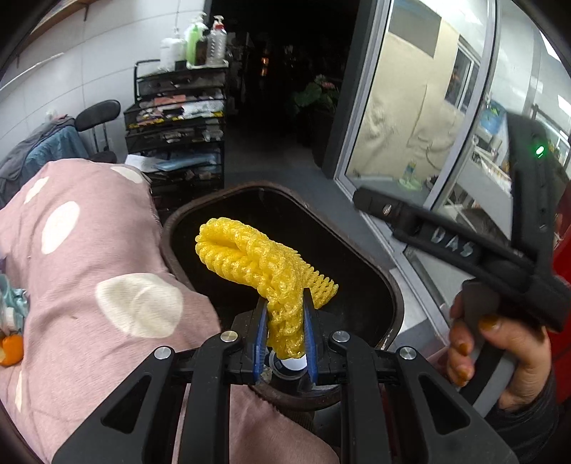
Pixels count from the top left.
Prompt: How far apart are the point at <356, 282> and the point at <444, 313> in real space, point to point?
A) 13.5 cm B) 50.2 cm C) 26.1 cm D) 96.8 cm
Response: D) 96.8 cm

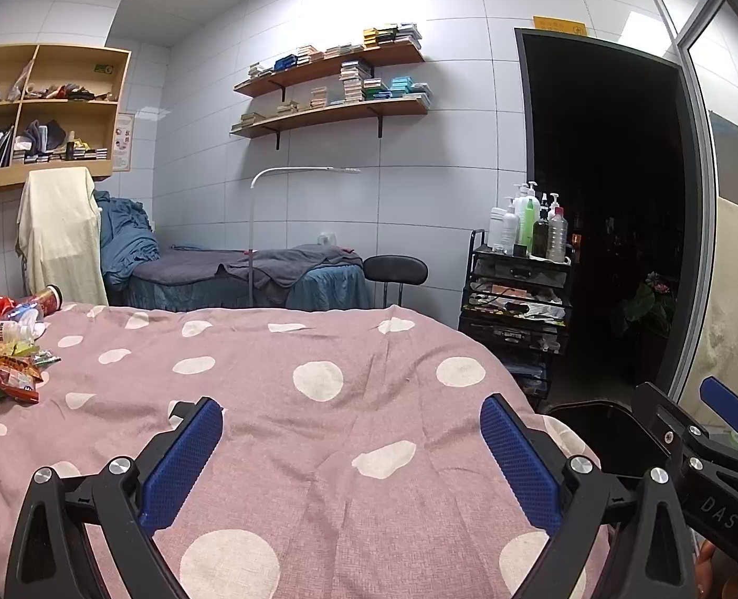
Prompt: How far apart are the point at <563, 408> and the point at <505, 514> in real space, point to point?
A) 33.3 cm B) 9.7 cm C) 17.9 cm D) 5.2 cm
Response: A) 33.3 cm

